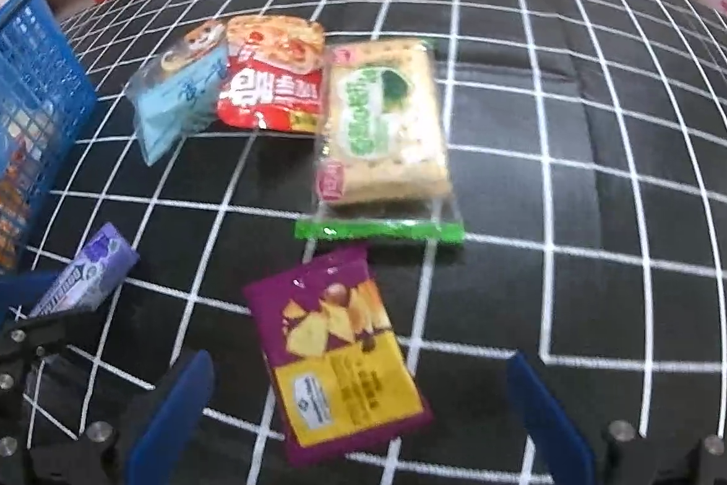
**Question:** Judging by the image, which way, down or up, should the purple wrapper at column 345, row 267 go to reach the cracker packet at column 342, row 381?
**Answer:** Down

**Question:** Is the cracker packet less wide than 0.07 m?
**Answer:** Yep

